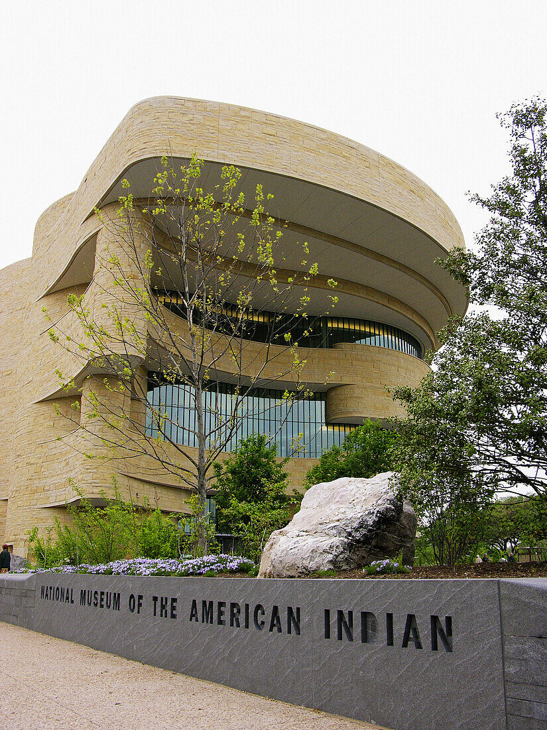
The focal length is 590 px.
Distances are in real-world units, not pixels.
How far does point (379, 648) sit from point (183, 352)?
928 inches

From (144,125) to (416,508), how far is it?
65.0 feet

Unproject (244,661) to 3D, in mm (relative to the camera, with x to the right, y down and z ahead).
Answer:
(-316, 3209, 6375)

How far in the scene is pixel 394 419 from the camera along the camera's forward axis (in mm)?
8125

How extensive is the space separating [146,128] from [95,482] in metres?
13.8

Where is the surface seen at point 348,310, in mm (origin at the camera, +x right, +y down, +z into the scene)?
(4378, -3157, 34438)

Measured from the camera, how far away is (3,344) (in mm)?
36562

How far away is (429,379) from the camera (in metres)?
7.55

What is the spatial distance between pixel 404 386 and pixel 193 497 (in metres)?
5.08

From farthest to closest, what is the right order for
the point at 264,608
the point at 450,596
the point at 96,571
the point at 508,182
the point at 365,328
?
the point at 365,328 > the point at 96,571 > the point at 508,182 > the point at 264,608 > the point at 450,596

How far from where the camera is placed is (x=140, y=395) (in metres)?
27.5

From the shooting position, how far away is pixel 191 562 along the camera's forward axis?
897cm

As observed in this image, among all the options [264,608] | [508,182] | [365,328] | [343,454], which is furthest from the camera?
[365,328]

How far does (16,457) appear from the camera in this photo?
92.1 feet

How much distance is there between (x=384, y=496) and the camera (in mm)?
7859

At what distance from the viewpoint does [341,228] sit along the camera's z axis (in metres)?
26.5

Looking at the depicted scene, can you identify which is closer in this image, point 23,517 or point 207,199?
point 207,199

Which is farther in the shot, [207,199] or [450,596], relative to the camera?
[207,199]

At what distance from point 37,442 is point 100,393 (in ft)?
16.8

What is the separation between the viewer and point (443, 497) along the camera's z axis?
23.5ft

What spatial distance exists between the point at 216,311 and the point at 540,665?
9.93 meters

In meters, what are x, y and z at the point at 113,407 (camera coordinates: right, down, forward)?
(-6.78, 1.81, 24.91)

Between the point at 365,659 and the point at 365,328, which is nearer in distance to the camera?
the point at 365,659
